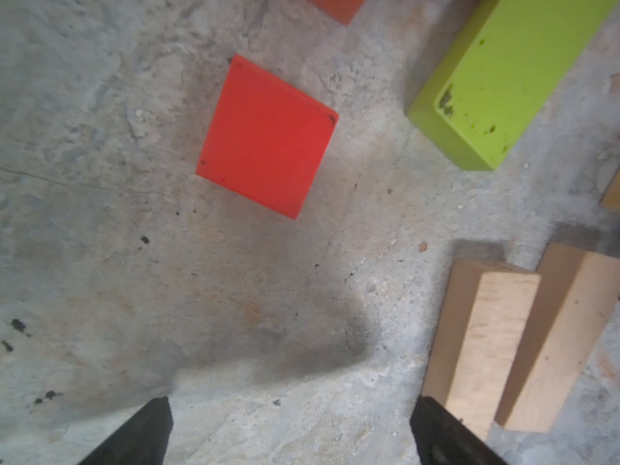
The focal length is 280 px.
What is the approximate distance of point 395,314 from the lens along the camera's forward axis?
0.112 meters

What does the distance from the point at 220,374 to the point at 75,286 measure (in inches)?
2.25

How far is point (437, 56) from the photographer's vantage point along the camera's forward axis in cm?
9.6

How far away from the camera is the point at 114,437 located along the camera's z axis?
65 millimetres

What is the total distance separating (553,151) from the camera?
0.367 feet

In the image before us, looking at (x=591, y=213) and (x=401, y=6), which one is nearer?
(x=401, y=6)

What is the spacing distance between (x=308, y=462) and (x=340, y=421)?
2.4cm

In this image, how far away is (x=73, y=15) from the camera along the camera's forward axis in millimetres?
73

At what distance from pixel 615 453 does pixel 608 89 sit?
0.184 meters

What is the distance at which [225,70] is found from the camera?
0.083 m

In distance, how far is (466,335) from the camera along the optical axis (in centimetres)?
10.4

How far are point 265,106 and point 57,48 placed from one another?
0.190 ft

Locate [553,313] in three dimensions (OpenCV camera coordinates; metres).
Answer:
(0.093, 0.030, 0.112)

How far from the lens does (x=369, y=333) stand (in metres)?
0.111

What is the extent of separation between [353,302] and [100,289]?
8.9 cm

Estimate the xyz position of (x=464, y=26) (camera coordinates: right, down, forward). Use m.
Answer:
(0.047, -0.059, 0.094)

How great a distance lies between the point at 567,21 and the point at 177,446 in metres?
0.185

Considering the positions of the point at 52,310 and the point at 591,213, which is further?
the point at 591,213

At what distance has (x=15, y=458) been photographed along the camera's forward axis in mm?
90

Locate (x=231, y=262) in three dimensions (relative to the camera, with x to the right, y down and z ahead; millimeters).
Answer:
(-28, 10, 94)

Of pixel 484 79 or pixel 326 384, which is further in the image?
pixel 326 384
